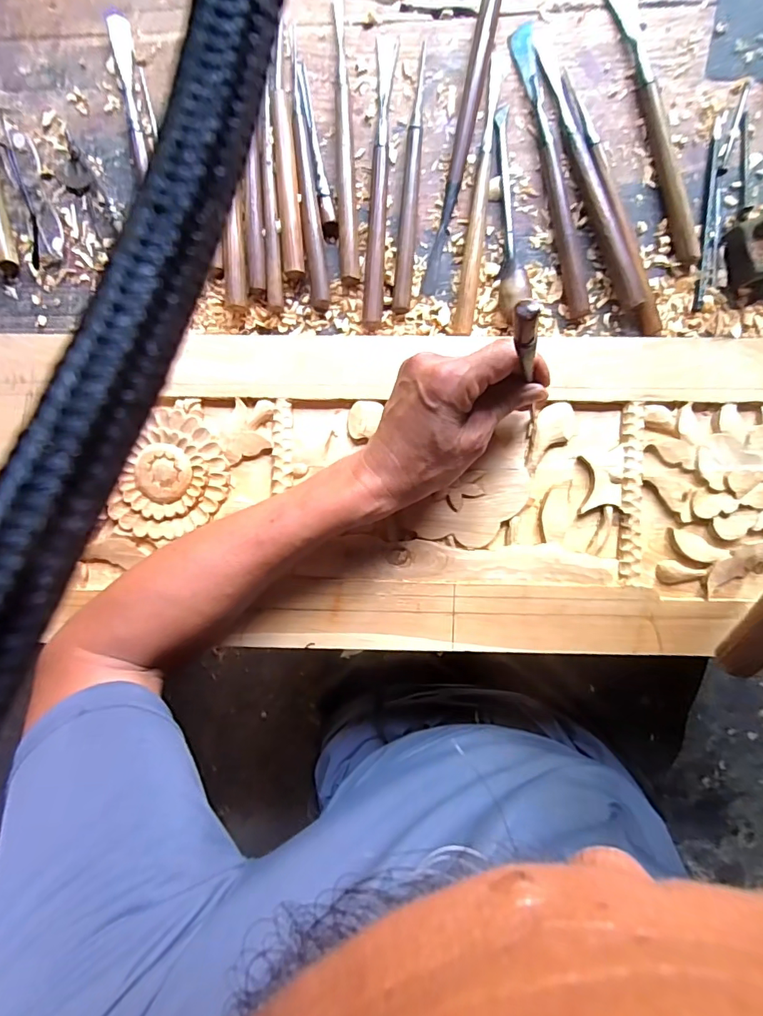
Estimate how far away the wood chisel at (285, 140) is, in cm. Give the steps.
Endpoints: (279, 33), (300, 278)
Physical size: about 22.1 cm
Size in the image = sqrt((300 - 279)^2 + (278 - 33)^2) = 246 px
Focal length: about 470 px
Distance = focal length * physical size / size in the image = 470 * 22.1 / 246 = 42.2 cm
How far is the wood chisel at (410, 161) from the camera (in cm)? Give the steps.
Endpoints: (422, 44), (400, 314)
Physical size: about 24.5 cm
Size in the image = sqrt((422 - 400)^2 + (314 - 44)^2) = 271 px
Distance = focal length * physical size / size in the image = 470 * 24.5 / 271 = 42.5 cm
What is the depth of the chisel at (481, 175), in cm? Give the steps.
Endpoints: (501, 56), (462, 335)
Physical size: about 25.0 cm
Size in the image = sqrt((501 - 462)^2 + (335 - 56)^2) = 282 px
Distance = focal length * physical size / size in the image = 470 * 25.0 / 282 = 41.7 cm
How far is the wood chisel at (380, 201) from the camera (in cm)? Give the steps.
Endpoints: (388, 35), (371, 330)
Physical size: about 26.4 cm
Size in the image = sqrt((388 - 371)^2 + (330 - 35)^2) = 295 px
Distance = focal length * physical size / size in the image = 470 * 26.4 / 295 = 42.1 cm
